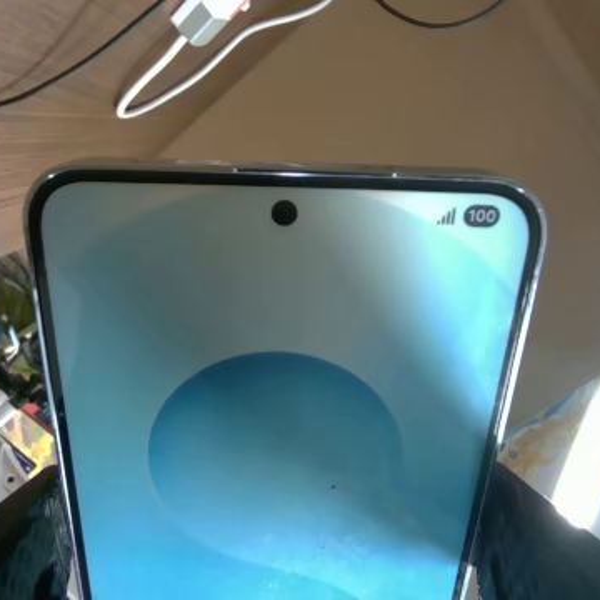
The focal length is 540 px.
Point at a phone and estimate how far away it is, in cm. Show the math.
Position in the image: (284, 305)
Opposite edges: (49, 381), (512, 381)
Size in pixels = 512 - 49 = 463 px
Actual size ≈ 7.4 cm
Distance from the camera = focal length × actual size / size in pixels = 540 × 7.4 / 463 = 8.6 cm
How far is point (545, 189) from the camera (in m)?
0.815
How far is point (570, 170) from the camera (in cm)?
80.3
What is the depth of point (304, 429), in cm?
9.1
